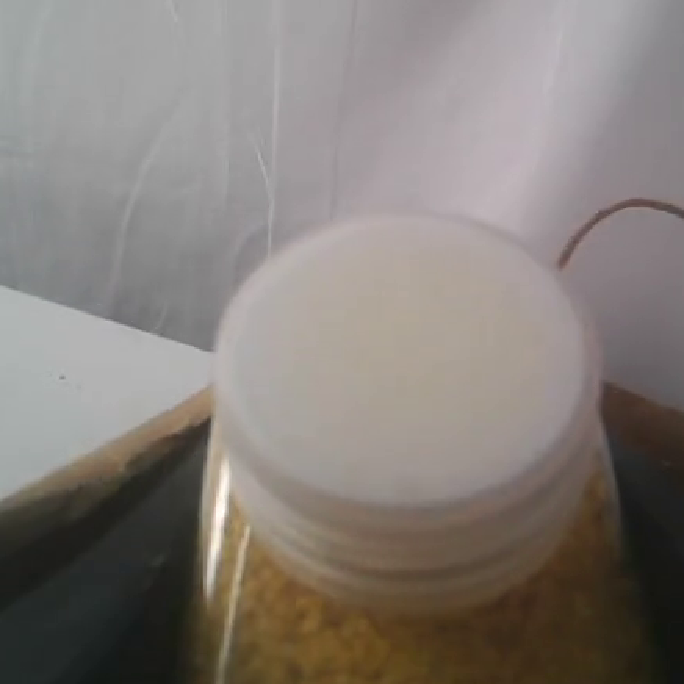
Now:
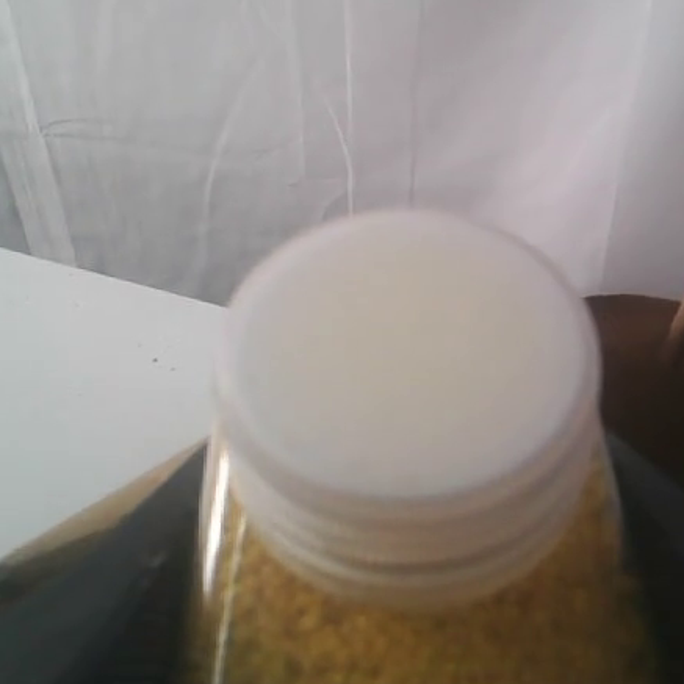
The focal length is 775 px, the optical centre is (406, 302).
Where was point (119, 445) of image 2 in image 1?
[17, 461]
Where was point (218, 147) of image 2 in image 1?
[140, 174]
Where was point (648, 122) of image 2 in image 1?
[544, 182]
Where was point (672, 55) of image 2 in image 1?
[566, 124]
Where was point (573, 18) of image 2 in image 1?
[480, 83]
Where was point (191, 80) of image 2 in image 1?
[117, 108]
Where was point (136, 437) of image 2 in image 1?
[35, 454]
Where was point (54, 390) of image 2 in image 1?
out of view
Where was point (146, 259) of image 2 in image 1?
[58, 277]
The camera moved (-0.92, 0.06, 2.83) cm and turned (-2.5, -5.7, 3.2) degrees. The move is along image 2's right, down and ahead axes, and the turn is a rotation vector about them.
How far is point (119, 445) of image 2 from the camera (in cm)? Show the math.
Same point in image 1: (17, 461)
Lens distortion: small
With the camera's turn undone = (17, 461) rotated by (2.5, 5.7, -3.2) degrees = (120, 438)
Shift in y = 438 - 445 = -7 px, too small to triangulate
Depth: about 48.0 cm
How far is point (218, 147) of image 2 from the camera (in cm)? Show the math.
Same point in image 1: (140, 174)
Lens distortion: small
With the camera's turn undone = (140, 174) rotated by (2.5, 5.7, -3.2) degrees = (214, 156)
Shift in y = 156 - 147 = 9 px, too small to triangulate
Depth: about 55.1 cm
